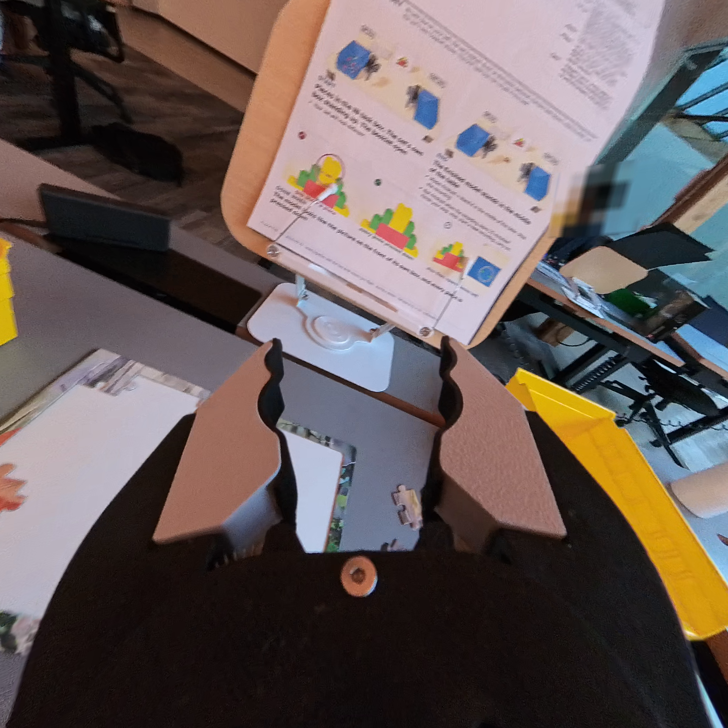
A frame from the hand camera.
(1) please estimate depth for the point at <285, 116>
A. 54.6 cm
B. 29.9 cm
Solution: B
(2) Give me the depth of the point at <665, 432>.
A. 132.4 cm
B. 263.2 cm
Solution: B
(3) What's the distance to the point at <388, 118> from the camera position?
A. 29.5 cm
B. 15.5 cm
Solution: A
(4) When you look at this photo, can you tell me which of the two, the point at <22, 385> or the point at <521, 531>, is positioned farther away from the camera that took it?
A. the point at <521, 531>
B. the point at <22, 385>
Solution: B
